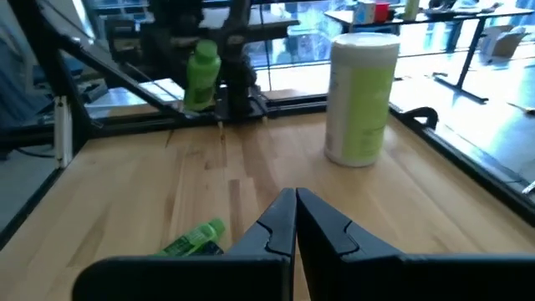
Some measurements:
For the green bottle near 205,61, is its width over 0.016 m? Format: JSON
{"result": true}
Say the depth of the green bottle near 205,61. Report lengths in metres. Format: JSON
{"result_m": 0.334}
